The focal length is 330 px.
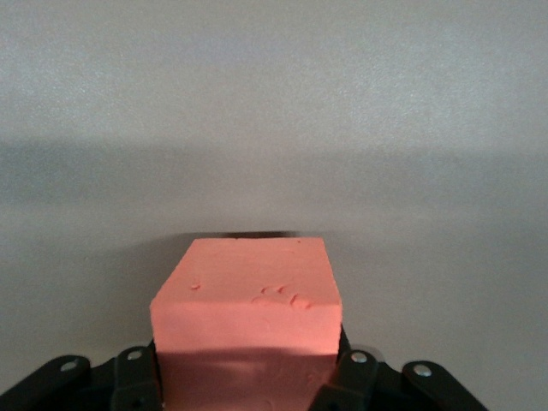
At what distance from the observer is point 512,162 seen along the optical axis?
0.183m

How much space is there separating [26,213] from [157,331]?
0.369 ft

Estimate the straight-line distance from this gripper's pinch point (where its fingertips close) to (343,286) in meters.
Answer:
0.059

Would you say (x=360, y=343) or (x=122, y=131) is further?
(x=360, y=343)

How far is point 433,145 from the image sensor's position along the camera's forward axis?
0.177 meters

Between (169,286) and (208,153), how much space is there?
0.077 meters

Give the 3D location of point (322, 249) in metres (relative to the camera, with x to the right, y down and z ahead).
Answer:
(0.020, 0.018, 0.145)

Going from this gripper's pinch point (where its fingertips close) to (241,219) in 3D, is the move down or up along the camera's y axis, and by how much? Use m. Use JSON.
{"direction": "up", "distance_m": 0.057}

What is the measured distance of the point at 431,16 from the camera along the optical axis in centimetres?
16.2

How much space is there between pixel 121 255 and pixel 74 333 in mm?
54

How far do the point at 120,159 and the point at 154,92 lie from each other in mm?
37

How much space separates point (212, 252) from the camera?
0.140 metres

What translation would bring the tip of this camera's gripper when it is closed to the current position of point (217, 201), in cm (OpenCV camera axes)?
(-2.1, -6.6, 1.0)

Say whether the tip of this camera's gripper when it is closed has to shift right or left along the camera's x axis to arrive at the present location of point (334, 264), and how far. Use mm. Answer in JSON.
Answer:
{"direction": "right", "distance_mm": 43}

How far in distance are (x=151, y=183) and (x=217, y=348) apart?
0.095m

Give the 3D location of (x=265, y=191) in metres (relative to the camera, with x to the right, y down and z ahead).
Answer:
(-0.006, -0.009, 0.175)

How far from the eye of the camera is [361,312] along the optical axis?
19.6 centimetres

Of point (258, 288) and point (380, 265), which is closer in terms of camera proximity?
point (258, 288)

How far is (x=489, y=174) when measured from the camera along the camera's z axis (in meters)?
0.183

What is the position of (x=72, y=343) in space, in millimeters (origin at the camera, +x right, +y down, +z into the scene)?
(-114, 75, 184)

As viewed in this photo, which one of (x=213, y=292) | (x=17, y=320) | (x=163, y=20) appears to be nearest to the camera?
(x=213, y=292)

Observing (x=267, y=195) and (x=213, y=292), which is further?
(x=267, y=195)

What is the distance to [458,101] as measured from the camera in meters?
0.173

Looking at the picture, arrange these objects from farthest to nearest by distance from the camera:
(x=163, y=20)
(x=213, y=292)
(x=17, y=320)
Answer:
(x=17, y=320) → (x=163, y=20) → (x=213, y=292)

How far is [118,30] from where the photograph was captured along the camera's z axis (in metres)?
0.152

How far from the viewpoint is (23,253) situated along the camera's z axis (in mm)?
171
